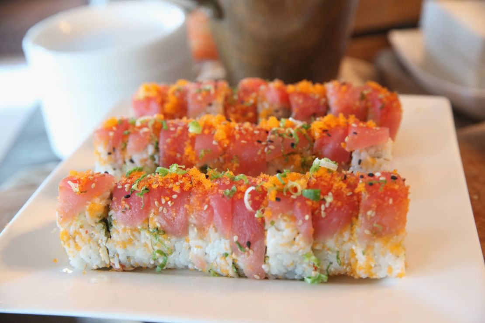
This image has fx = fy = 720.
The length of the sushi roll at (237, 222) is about 18 centimetres.
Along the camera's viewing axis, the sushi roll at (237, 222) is 37 centimetres out.
